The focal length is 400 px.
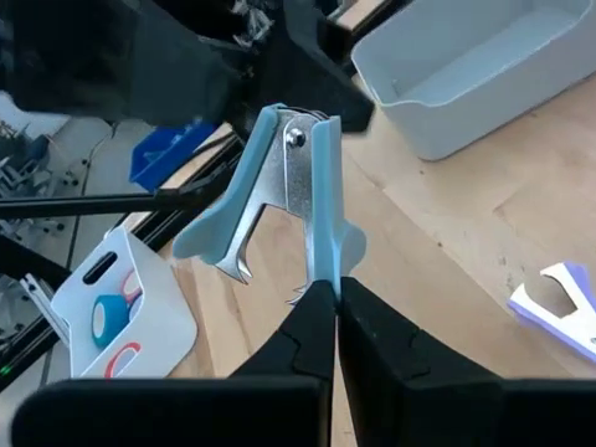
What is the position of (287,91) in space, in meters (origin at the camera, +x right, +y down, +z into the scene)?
(-0.004, -0.053, 0.162)

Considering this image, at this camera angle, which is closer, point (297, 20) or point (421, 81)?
point (297, 20)

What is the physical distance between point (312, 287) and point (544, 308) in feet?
0.710

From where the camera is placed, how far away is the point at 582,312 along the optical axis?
0.224 metres

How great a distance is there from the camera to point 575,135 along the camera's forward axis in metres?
0.303

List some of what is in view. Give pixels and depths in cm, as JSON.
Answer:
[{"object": "light-blue stapler remover", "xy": [286, 186], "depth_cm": 10.1}, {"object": "blue remover", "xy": [323, 266], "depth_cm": 10.1}]

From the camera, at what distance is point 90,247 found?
9.668 ft

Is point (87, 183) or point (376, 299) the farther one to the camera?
point (87, 183)

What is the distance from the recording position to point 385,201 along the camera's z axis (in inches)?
15.01

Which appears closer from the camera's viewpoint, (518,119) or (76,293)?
(518,119)

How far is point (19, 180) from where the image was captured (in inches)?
154.48

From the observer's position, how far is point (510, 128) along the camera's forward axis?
34.3cm

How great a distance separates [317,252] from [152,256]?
44.3cm

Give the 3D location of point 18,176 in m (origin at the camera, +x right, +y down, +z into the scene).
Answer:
(-2.776, -0.461, 3.923)

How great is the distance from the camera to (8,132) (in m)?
4.038

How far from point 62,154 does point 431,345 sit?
16.663 feet

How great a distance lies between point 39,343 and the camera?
0.612 meters

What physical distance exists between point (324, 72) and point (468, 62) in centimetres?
34.0
